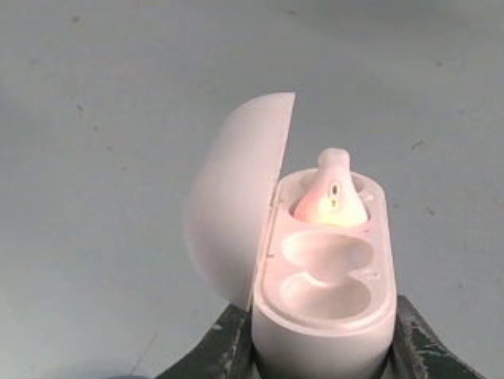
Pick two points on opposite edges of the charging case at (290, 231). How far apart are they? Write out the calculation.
Actual span ≈ 5.5 cm
Edges: (226, 122), (378, 378)
Span in the image = √((378 - 226)² + (378 - 122)²) = 298 px
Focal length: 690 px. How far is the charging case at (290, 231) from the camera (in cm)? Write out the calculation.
Distance from the camera = focal length × actual span / span in the image = 690 × 5.5 / 298 = 12.7 cm
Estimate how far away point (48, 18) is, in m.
0.401
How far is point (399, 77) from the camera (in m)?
0.381
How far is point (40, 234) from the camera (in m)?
0.366
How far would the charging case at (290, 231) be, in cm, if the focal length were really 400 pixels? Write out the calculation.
Distance from the camera = focal length × actual span / span in the image = 400 × 5.5 / 298 = 7.4 cm
